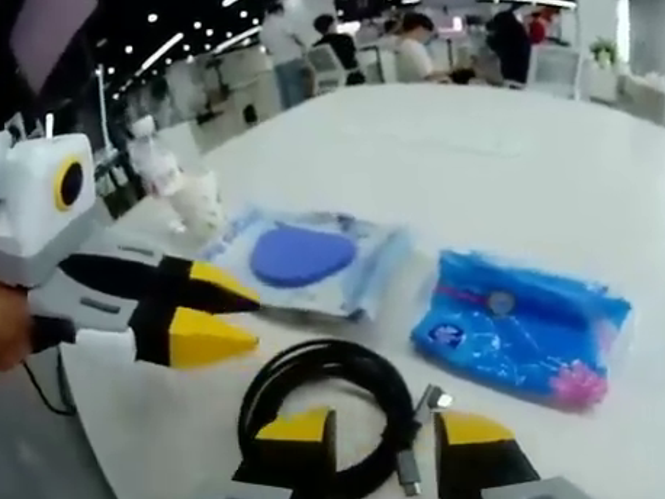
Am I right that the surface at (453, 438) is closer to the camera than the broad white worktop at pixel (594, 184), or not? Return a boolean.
True
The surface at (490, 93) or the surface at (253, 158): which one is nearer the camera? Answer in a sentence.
It looks like the surface at (253, 158) is nearer.
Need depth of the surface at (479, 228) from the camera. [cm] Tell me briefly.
26.9 centimeters, roughly.
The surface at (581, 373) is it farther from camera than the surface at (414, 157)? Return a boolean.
False
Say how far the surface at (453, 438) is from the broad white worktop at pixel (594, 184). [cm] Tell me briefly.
Close to 39.2 centimeters.
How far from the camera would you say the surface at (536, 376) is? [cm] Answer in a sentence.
The depth is 13.7 centimeters.
